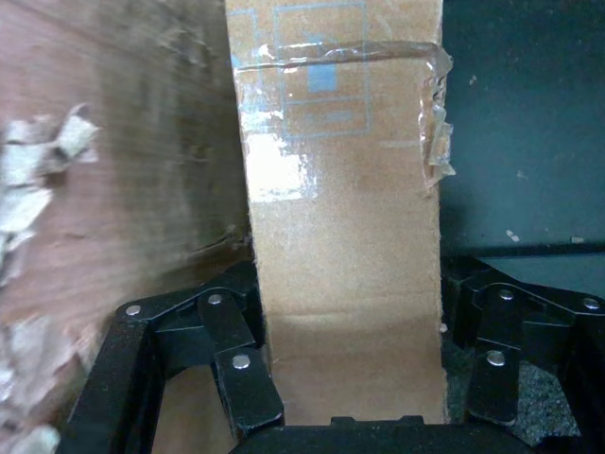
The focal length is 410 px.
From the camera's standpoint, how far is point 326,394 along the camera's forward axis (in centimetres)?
12.5

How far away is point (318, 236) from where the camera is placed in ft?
0.395

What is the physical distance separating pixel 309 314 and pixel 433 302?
37mm

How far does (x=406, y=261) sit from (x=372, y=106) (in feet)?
0.149

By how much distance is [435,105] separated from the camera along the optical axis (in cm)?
11.3

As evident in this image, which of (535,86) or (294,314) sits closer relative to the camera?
(294,314)

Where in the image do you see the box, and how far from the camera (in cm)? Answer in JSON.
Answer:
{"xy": [346, 237], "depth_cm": 12.0}

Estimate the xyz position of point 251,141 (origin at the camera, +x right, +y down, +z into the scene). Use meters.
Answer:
(-0.014, -0.024, 0.119)

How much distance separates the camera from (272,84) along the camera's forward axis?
0.381 ft

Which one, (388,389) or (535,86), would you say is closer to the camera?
(388,389)

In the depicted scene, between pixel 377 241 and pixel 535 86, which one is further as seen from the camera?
pixel 535 86

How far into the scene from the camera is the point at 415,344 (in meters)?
0.121

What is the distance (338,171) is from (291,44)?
0.037 metres

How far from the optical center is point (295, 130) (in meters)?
0.117

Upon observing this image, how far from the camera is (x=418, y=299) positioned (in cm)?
12.0

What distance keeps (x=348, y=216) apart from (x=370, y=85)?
0.037 metres

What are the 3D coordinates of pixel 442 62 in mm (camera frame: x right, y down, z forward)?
(39, -45, 111)

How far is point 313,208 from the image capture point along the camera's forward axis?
0.392 ft
